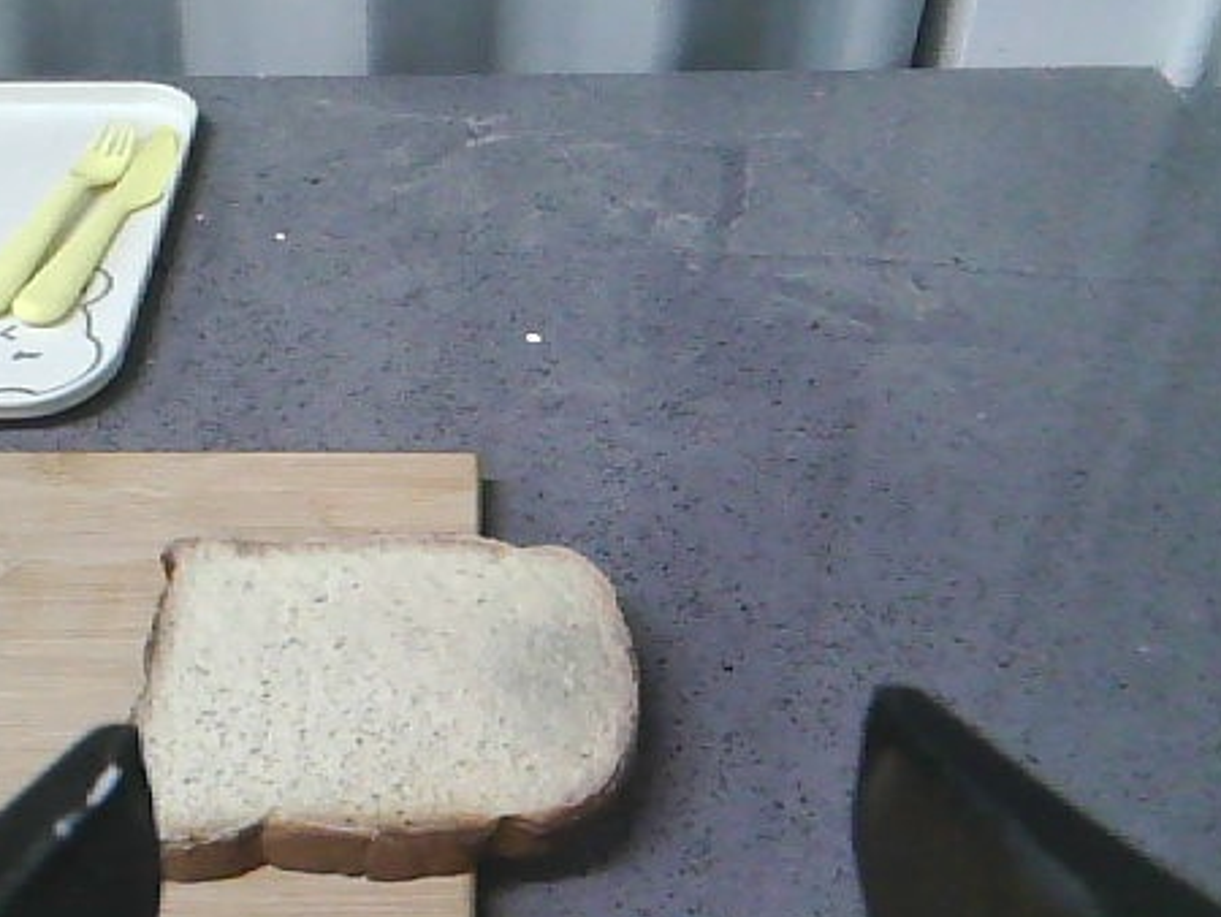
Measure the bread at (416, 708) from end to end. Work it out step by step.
Actual size ≈ 13.5 cm
Edge pixels: (137, 708), (636, 708)
Size in the image = 636 - 137 = 499 px
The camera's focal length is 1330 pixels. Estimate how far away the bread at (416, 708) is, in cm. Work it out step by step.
Depth = focal length × actual size / size in the image = 1330 × 13.5 / 499 = 36.0 cm
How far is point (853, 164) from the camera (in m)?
0.66
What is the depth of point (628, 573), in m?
0.45
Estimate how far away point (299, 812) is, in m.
0.34
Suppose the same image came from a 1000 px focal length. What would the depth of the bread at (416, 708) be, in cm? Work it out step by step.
Depth = focal length × actual size / size in the image = 1000 × 13.5 / 499 = 27.1 cm
